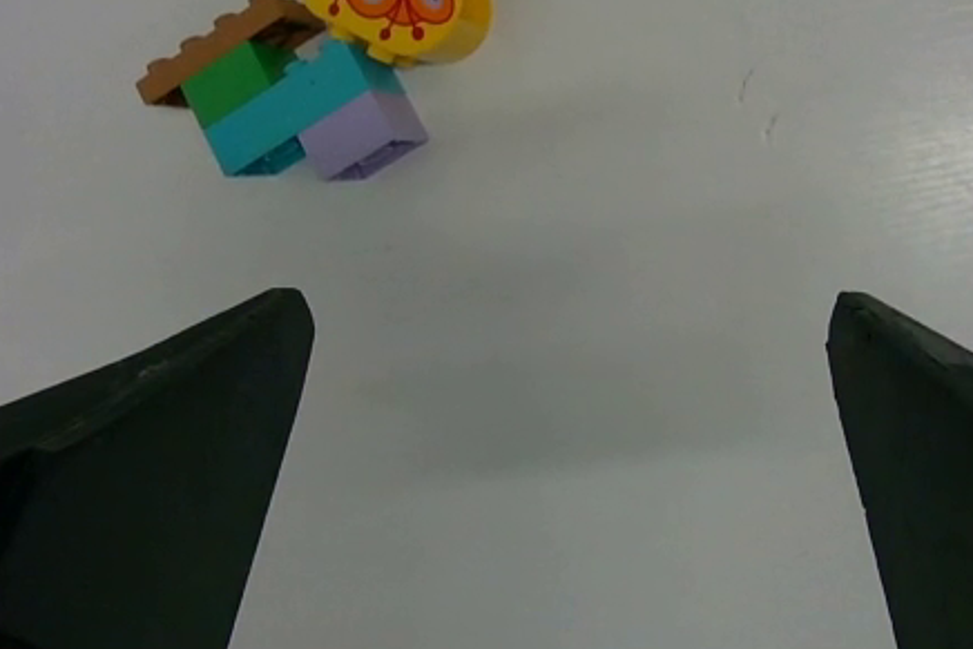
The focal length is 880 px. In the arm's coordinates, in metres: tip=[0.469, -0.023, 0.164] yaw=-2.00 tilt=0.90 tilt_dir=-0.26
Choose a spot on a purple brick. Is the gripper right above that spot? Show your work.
Purple brick: pixel (376, 128)
Where the gripper would land: (680, 255)
Error right in the picture ≈ -0.100 m
Error up in the picture ≈ 0.045 m
Picture right, in the arm's axes = (cos(yaw), sin(yaw)) = (cos(-2.00), sin(-2.00)) = (-0.416, -0.909)
Picture up, in the arm's axes = (-sin(yaw), cos(yaw)) = (0.909, -0.416)
Move = error right · picture right + error up · picture up = -0.100 · (-0.416, -0.909) + 0.045 · (0.909, -0.416) = (0.083, 0.072) m
Goal = tip + move = (0.469, -0.023) + (0.083, 0.072) = (0.552, 0.049) m
Length of the move = √(0.083² + 0.072²) = 0.110 m
Lined up (within 0.02 m)? 0.110 ≥ 0.02, so no
